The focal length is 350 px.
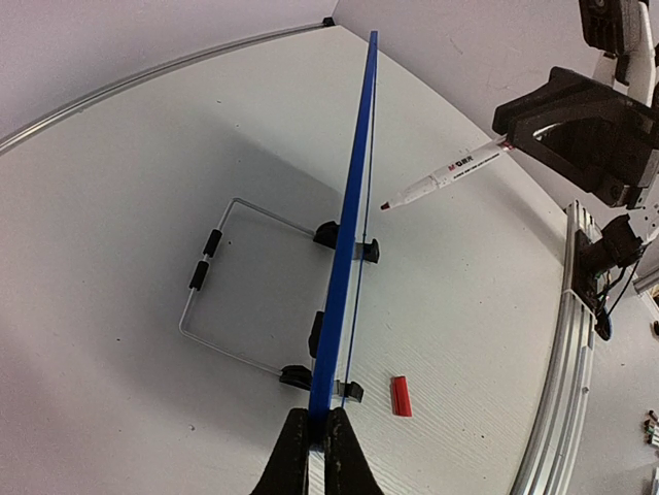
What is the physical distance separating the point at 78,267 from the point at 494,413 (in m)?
0.472

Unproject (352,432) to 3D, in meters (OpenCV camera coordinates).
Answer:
(0.008, 0.047, 0.077)

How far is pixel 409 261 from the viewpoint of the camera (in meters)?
0.417

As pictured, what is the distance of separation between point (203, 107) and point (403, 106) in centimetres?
37.1

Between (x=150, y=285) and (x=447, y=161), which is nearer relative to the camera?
(x=150, y=285)

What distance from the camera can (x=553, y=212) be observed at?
650 mm

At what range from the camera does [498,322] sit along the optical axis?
422 millimetres

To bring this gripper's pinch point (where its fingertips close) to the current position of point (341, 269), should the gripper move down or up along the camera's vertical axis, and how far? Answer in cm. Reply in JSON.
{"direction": "up", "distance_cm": 4.3}

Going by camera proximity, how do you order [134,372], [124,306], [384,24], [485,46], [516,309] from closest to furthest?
[134,372]
[124,306]
[516,309]
[485,46]
[384,24]

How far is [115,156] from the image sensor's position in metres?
0.345

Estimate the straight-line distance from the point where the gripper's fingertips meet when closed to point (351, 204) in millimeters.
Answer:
74

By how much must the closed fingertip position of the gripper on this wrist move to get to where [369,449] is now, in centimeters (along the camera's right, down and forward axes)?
(4.4, 13.9, 18.9)

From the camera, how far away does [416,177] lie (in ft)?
1.669

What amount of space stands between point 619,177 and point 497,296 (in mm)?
313

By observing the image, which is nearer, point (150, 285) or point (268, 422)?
point (268, 422)

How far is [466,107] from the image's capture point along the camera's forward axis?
2.360 ft

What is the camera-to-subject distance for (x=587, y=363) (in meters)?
0.431

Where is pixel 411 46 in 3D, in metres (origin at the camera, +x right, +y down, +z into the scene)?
(0.211, -0.451, 0.713)

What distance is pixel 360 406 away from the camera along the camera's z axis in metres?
0.303

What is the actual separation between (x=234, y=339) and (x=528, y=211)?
58.8 cm

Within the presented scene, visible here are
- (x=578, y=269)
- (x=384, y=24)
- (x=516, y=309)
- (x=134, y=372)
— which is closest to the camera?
(x=134, y=372)

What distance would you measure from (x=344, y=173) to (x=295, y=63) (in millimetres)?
265

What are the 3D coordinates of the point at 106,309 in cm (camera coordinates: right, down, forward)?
(-18.8, 6.0, 26.4)

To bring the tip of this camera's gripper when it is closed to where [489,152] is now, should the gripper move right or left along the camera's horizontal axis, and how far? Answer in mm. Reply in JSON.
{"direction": "right", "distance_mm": 92}

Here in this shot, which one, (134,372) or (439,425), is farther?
(439,425)

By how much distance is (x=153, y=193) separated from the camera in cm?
34.0

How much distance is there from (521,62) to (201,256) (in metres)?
0.708
